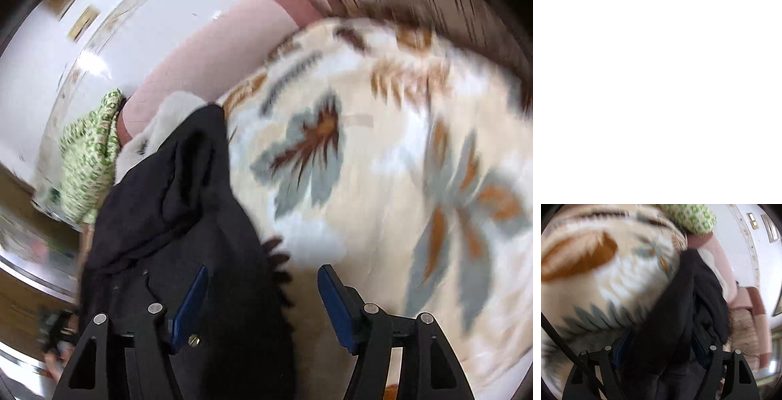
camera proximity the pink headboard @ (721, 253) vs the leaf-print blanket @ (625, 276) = The leaf-print blanket
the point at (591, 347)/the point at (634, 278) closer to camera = The point at (591, 347)
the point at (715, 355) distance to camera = 5.8 centimetres
